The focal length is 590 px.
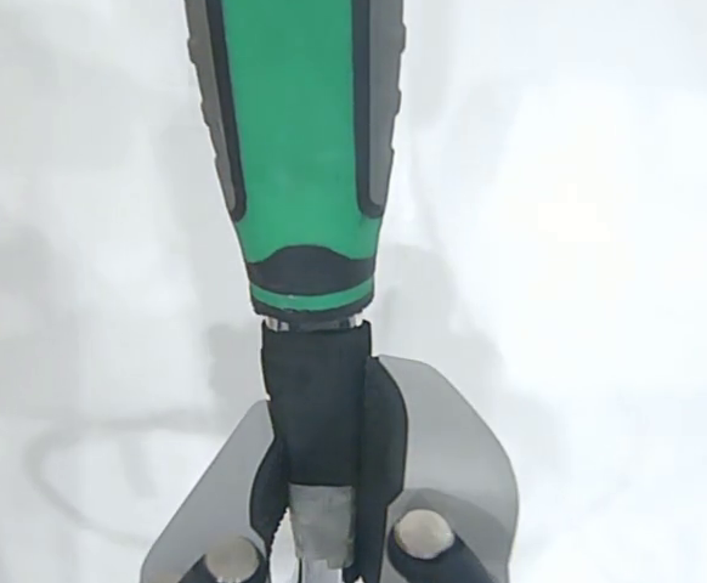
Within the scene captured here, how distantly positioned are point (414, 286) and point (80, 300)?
10.8cm

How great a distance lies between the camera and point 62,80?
176mm

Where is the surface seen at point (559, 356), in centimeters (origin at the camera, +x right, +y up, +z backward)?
(5.9, -2.2, -17.2)

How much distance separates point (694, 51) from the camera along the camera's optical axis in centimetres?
15.1

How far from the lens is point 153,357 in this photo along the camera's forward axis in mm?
193

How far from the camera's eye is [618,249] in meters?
0.16

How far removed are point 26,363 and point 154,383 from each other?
4.8 centimetres

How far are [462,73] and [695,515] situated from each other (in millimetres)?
148

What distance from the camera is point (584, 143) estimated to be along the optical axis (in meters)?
0.16

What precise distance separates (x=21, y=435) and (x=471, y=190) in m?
0.18

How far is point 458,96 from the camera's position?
0.529 feet

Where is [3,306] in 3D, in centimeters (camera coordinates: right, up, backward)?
(-12.0, -0.7, -19.6)

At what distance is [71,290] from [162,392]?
0.04 metres

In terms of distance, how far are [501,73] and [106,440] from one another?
0.17m

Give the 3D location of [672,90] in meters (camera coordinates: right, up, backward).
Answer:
(0.078, 0.048, -0.154)

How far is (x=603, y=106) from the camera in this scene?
15.7cm

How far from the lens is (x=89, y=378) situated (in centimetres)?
19.8

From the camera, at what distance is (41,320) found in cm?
19.5
